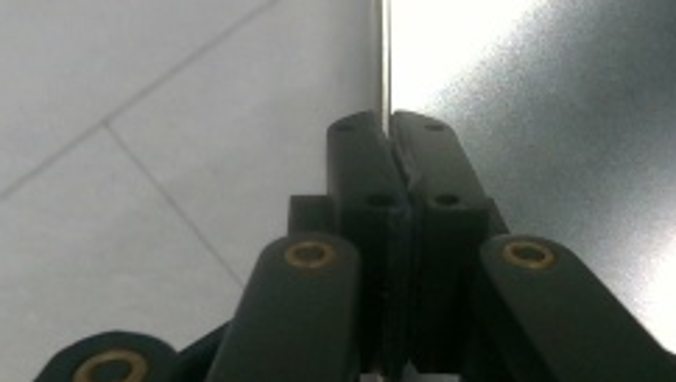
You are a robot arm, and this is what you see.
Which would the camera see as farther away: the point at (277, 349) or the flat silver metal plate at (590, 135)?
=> the flat silver metal plate at (590, 135)
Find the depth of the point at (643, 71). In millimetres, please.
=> 126 mm
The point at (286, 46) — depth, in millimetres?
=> 128 mm
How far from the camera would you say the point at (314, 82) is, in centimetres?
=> 12.7 cm
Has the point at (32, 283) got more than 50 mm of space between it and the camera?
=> yes
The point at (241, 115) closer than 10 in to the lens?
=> yes
